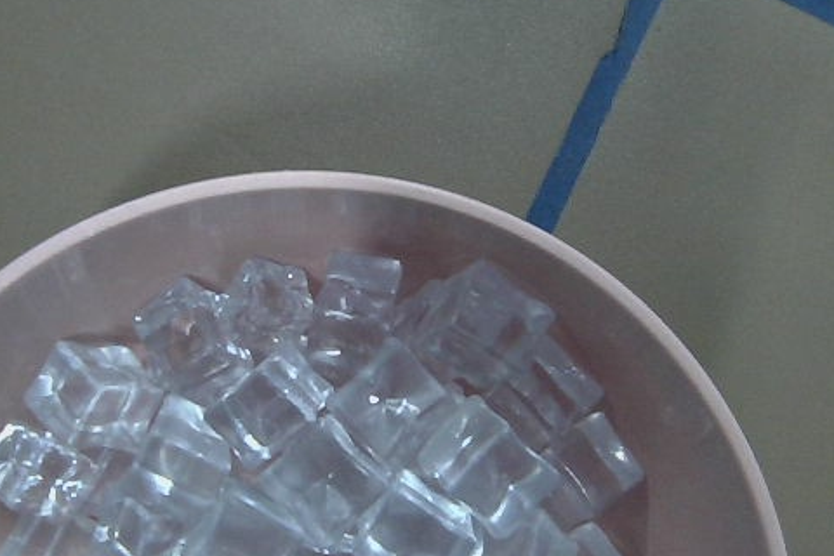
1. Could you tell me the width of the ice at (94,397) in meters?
0.031 meters.
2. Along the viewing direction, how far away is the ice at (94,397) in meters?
0.205 meters.
